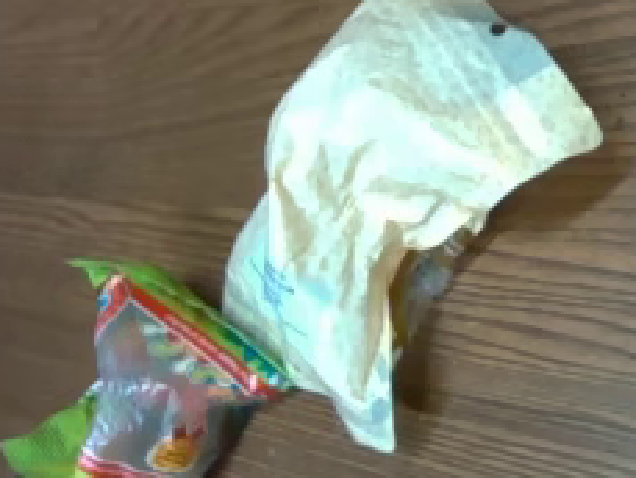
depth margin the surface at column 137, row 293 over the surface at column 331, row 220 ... 7.4 cm
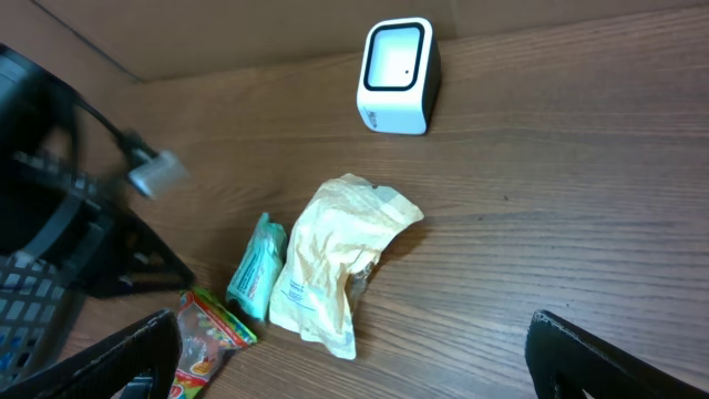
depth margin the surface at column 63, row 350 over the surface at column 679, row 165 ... 25.6 cm
